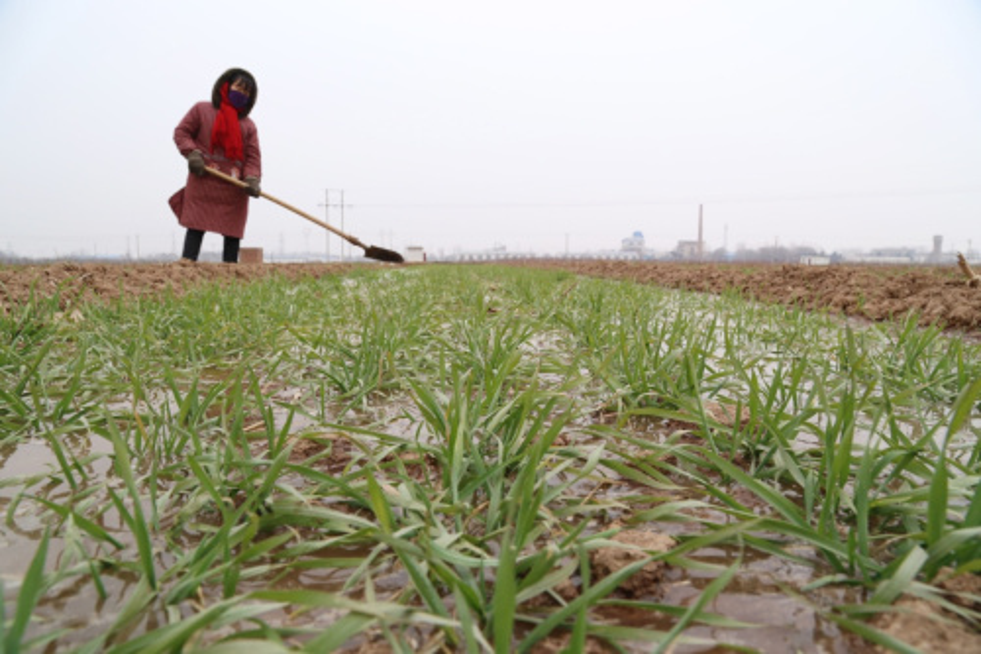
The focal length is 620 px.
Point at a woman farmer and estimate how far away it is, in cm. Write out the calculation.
Position in the image: (224, 154)
Endpoints: (197, 260), (232, 69)
Apparent size = √((232 − 197)² + (260 − 69)²) = 194 px
Physical size ≈ 147.0 cm
Depth = focal length × physical size ÷ apparent size = 620 × 147.0 ÷ 194 = 469.8 cm
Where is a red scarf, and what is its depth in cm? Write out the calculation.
Position in the image: (228, 128)
Endpoints: (222, 85), (232, 160)
Apparent size = √((232 − 222)² + (160 − 85)²) = 76 px
Physical size ≈ 56.7 cm
Depth = focal length × physical size ÷ apparent size = 620 × 56.7 ÷ 76 = 462.6 cm
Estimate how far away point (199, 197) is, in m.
4.69
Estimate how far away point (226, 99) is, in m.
4.64
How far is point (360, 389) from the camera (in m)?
1.83
